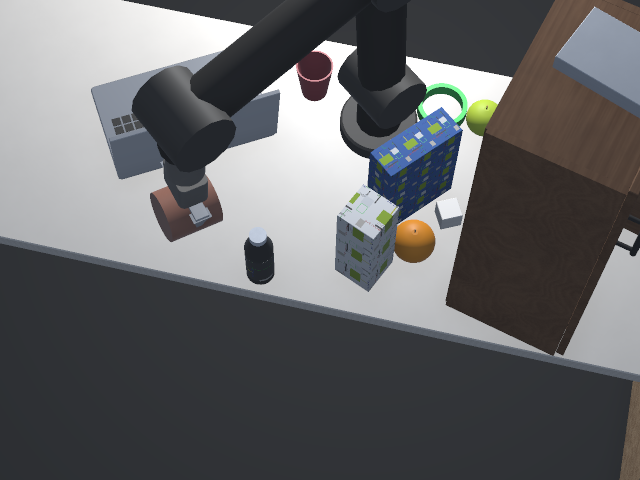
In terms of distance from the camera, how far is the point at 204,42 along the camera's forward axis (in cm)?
255.5

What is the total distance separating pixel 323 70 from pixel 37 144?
1.798 ft

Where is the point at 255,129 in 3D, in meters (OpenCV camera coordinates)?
(-0.117, -0.200, 2.403)

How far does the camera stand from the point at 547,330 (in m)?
2.202

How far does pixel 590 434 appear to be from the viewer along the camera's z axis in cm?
297.2

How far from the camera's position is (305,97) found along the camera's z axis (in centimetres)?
249.8

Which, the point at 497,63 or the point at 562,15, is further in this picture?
the point at 497,63

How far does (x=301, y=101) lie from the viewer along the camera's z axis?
2.497m

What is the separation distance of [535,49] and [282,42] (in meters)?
0.371

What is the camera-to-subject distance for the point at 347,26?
345.9 centimetres

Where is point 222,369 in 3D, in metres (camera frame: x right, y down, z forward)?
(-0.223, 0.296, 3.034)

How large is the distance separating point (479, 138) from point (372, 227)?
0.417 meters

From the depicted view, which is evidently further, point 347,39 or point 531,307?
point 347,39

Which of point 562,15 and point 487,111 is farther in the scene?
point 487,111

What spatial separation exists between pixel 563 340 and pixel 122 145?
816 millimetres

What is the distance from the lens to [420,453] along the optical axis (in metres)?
2.949

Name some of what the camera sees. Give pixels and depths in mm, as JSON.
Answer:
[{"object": "bottle", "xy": [259, 257], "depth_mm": 2234}, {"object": "block", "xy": [448, 213], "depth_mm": 2351}]

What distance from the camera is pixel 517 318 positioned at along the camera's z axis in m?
2.219
